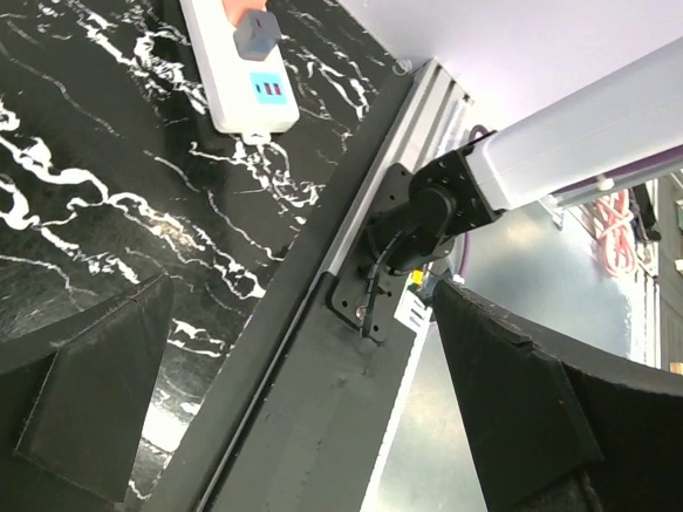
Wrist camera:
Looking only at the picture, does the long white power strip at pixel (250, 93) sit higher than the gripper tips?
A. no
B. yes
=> B.
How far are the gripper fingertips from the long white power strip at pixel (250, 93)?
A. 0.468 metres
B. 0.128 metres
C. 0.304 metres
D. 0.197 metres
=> C.
